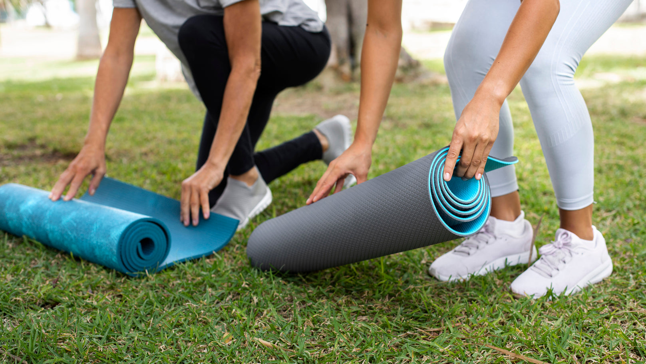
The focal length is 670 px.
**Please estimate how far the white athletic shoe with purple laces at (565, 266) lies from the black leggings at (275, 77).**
88.8 cm

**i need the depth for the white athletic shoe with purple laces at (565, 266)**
140.2 cm

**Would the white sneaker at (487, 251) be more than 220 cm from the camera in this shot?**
No

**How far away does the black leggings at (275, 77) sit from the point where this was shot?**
180.9 cm

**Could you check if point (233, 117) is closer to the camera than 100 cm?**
No

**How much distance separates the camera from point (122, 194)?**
175.5 cm

